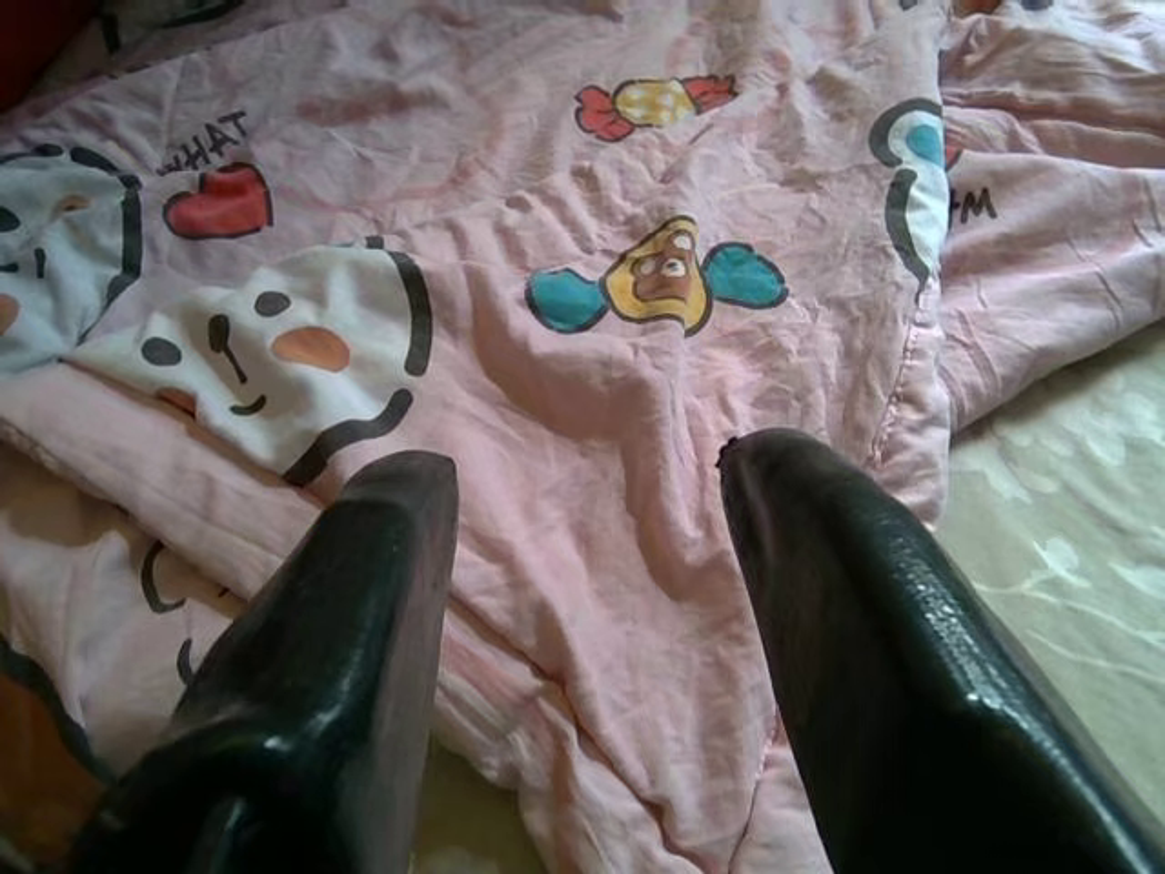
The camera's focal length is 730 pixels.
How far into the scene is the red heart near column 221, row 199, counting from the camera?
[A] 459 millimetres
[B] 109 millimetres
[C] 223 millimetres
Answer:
A
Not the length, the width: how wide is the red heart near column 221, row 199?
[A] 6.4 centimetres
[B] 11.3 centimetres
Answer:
A
